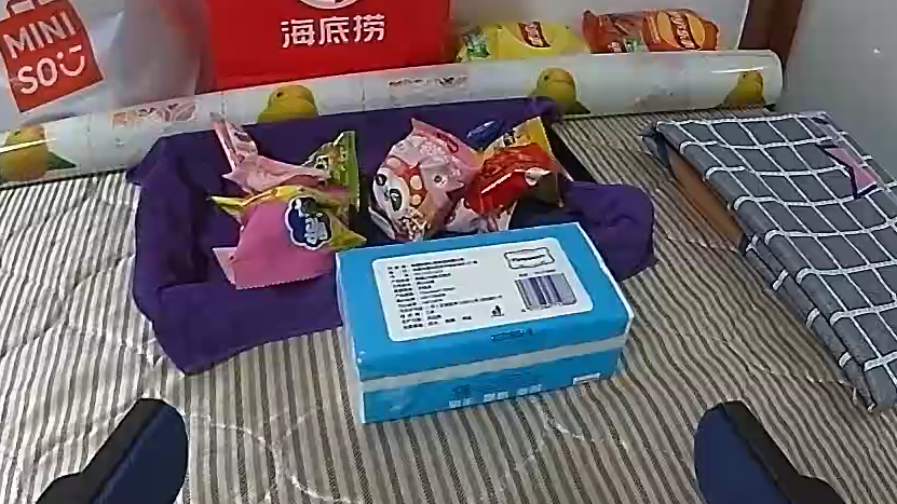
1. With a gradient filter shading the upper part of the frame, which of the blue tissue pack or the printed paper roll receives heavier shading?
The printed paper roll
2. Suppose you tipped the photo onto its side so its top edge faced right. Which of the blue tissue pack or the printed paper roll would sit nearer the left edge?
The blue tissue pack
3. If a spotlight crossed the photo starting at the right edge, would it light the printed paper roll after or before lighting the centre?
Before
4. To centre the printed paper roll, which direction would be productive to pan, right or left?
Right
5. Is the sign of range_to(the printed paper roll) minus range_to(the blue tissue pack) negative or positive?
Positive
